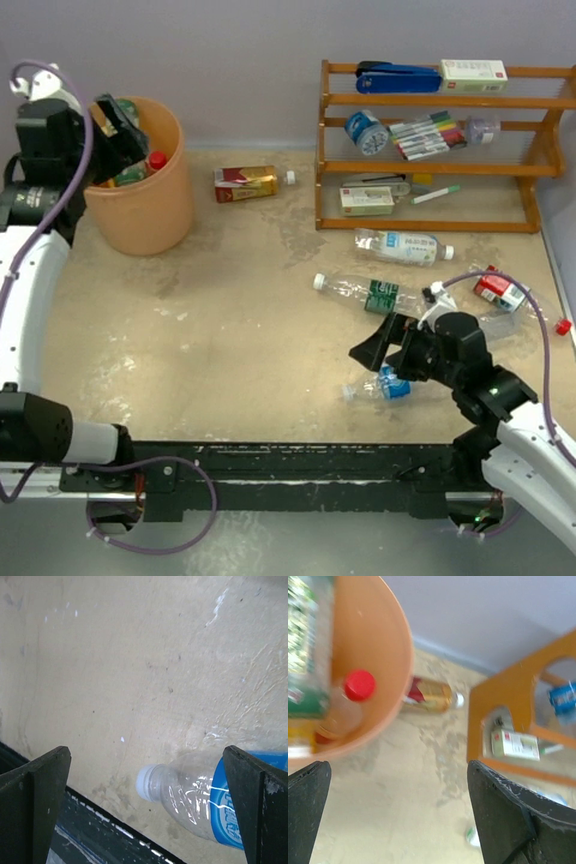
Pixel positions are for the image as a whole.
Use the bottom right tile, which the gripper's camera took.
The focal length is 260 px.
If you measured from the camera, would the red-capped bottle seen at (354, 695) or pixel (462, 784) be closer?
The red-capped bottle seen at (354, 695).

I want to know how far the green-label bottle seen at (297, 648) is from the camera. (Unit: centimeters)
22.6 cm.

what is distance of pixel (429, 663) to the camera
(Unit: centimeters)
60.2 cm.

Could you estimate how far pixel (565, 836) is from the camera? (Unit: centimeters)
5.9 cm.

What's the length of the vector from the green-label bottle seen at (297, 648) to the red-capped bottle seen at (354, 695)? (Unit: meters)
0.067 m.

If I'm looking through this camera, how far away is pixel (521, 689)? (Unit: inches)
19.4 in.

